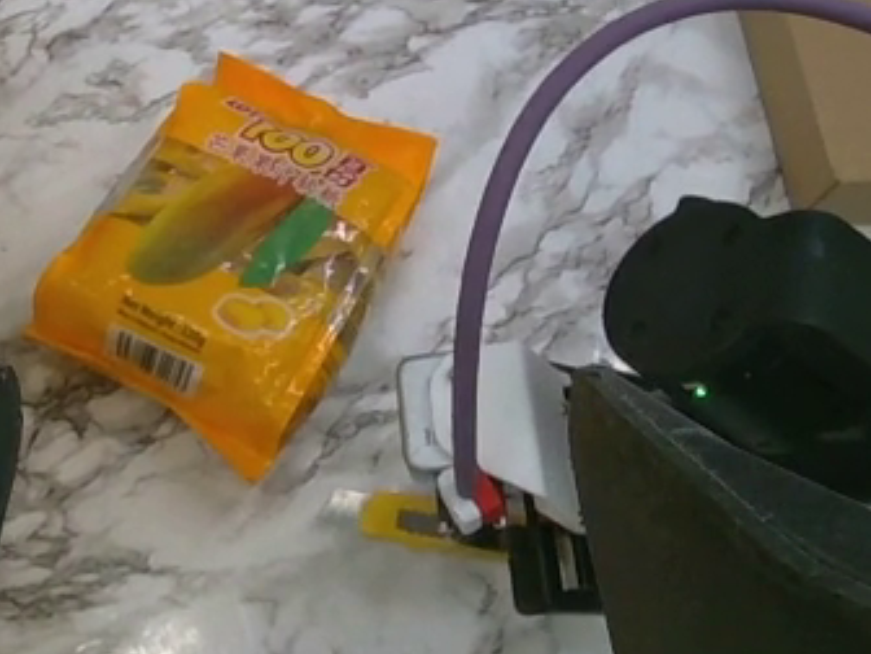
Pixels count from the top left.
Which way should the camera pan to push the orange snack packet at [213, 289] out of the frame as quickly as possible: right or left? Right.
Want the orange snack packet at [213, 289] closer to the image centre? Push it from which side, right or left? Left.
